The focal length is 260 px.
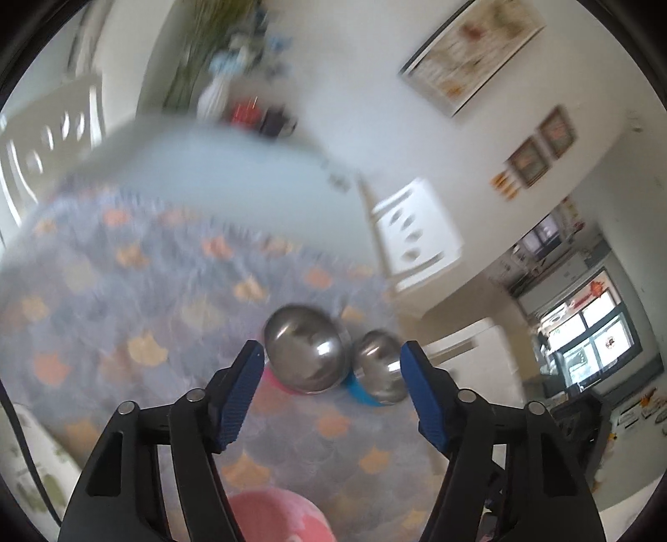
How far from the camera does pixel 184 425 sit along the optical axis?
5.8cm

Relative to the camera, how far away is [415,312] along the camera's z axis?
5.911 feet

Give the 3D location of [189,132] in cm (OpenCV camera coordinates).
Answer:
(-38.4, -39.8, 53.8)

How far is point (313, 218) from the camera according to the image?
589mm

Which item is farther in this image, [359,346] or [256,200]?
[256,200]

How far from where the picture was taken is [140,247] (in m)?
0.31

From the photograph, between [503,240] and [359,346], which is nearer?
[359,346]

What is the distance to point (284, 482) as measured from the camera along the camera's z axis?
9.21 inches

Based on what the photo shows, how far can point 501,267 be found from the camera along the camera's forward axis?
11.459 feet

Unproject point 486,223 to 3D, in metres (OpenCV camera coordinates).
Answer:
(0.826, -0.291, 1.160)

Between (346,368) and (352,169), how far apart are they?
80.8 cm

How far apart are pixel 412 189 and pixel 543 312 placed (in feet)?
16.94

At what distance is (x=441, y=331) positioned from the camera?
7.210ft

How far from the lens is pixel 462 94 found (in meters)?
0.64

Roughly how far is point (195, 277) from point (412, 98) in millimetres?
854

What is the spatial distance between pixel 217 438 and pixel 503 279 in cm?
473.9

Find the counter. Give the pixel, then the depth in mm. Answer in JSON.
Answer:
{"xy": [125, 300], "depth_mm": 254}

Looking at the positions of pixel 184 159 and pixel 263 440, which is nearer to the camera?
pixel 263 440
